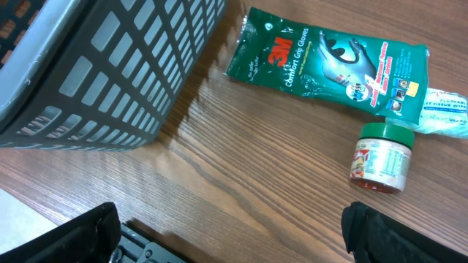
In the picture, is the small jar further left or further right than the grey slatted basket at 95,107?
Right.
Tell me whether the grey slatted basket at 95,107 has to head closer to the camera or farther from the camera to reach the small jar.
Farther.
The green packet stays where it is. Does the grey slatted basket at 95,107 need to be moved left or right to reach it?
Right.
